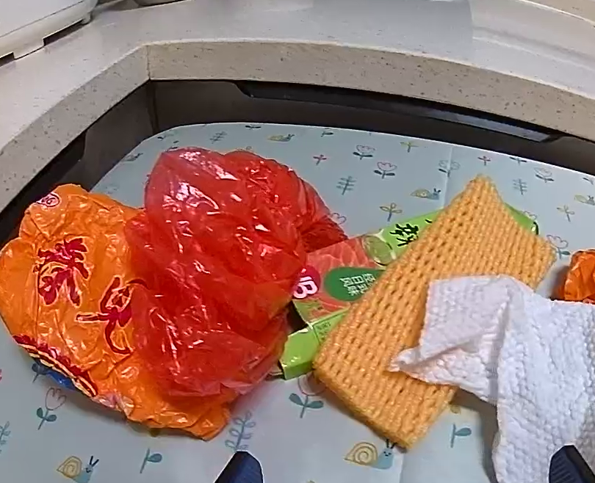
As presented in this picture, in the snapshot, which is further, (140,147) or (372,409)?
(140,147)

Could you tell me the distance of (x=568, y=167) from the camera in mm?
360

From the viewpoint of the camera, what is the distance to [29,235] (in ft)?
0.592

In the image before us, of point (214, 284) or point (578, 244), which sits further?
point (578, 244)

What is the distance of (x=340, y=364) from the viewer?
7.10 inches

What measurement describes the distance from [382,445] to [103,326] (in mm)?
129

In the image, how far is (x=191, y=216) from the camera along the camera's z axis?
14.8cm

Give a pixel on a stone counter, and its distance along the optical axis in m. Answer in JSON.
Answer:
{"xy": [328, 45], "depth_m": 0.362}

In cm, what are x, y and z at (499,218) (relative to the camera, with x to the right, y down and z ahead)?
(10.3, -1.5, 21.9)

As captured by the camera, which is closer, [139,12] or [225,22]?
[225,22]

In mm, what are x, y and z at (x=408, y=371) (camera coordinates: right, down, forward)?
(45, 53, 175)

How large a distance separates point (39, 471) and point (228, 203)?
15.2 centimetres

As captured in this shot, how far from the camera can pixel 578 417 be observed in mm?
147

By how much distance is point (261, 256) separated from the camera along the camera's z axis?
6.78 inches

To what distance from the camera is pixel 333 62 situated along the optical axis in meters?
0.369

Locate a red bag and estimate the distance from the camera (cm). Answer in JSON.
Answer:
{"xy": [225, 266], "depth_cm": 15.2}

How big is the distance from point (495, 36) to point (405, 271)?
37.3cm

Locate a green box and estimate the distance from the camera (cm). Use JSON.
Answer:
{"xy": [350, 280], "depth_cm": 21.6}

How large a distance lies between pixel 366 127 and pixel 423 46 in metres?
0.090

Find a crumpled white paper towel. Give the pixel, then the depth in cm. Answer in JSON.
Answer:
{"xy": [556, 368], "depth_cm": 16.2}

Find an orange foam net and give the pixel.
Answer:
(424,310)

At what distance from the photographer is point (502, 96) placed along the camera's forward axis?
1.120ft
